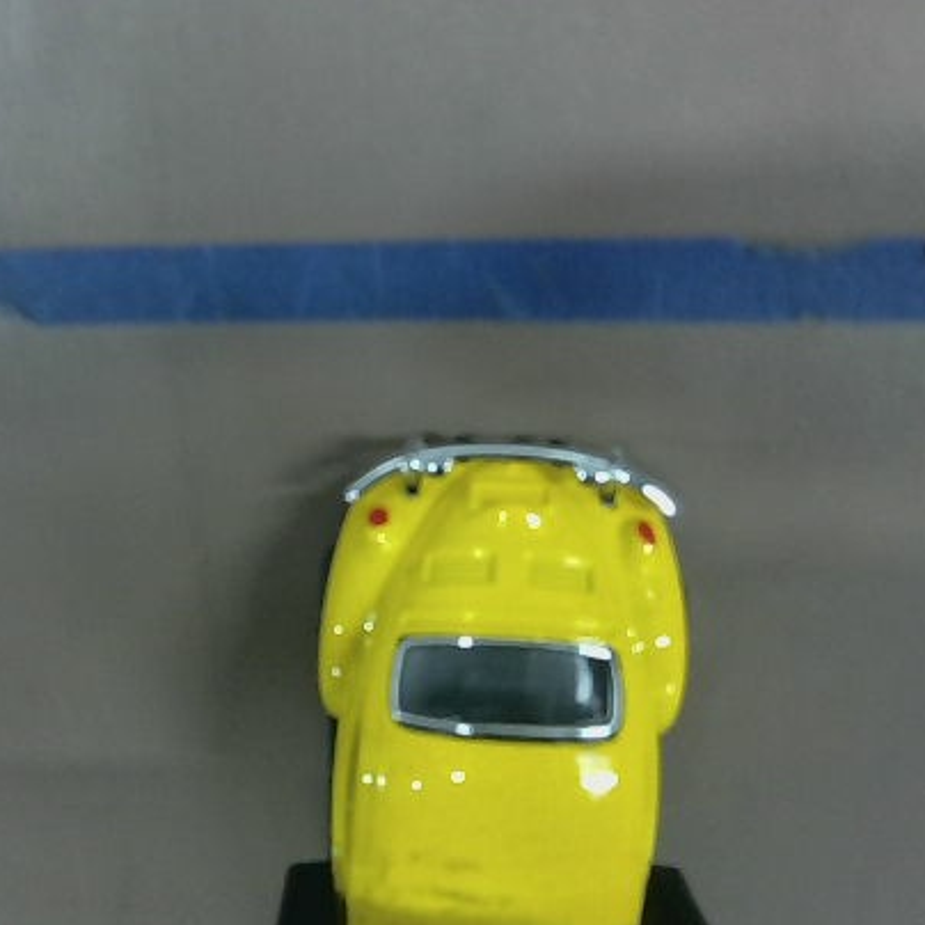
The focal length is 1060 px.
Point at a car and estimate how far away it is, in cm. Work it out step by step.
Pixel: (507, 612)
Edges: (333, 768), (658, 768)
Apparent size = 658 - 333 = 325 px
Real size ≈ 4.1 cm
Distance = focal length × real size / apparent size = 1060 × 4.1 / 325 = 13.4 cm
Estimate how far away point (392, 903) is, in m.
0.13
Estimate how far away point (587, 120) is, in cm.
13.0
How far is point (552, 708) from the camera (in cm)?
12.8
